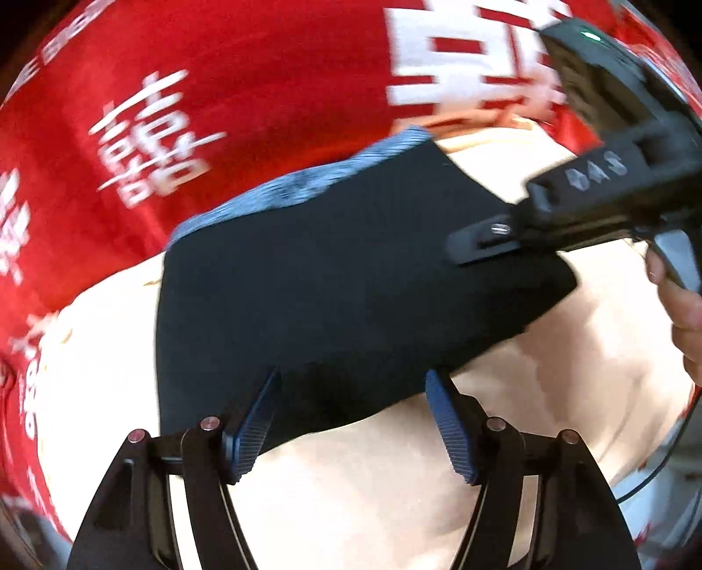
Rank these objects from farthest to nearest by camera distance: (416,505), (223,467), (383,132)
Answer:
(383,132)
(416,505)
(223,467)

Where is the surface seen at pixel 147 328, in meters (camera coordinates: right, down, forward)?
(-0.261, 0.041, 0.269)

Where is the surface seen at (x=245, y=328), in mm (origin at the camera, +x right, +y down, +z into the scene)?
(-67, 21, 160)

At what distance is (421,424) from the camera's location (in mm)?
184

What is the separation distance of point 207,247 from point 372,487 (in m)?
0.226

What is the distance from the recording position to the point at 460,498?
0.488 ft

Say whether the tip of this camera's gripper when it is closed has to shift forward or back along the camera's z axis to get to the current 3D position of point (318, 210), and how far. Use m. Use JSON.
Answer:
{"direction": "forward", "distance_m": 0.057}

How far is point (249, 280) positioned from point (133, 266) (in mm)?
269

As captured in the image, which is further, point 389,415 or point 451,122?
point 451,122

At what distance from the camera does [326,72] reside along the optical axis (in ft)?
0.617

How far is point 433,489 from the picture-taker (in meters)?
0.157

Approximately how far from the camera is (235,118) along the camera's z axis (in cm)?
19.8

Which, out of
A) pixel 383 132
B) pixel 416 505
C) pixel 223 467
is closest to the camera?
pixel 223 467

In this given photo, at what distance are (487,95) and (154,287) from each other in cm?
49.4

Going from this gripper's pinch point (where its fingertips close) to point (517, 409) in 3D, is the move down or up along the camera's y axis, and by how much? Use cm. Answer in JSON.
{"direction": "down", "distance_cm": 5.4}

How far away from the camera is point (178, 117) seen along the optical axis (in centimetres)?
17.3

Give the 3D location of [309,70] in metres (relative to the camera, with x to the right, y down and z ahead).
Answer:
(-0.040, -0.207, 0.182)

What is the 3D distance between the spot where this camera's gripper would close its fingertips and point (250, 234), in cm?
12.4

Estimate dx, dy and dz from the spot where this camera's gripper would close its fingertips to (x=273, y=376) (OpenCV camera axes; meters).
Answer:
(-0.032, -0.002, -0.027)

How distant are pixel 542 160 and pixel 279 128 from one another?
0.329 metres

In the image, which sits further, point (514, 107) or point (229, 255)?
point (514, 107)

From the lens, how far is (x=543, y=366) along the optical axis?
0.579 ft

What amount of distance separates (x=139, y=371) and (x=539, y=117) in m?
0.680

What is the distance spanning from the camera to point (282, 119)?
0.712 ft

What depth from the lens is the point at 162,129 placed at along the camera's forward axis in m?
0.174

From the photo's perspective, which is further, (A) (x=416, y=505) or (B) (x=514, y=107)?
(B) (x=514, y=107)

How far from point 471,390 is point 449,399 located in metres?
0.112
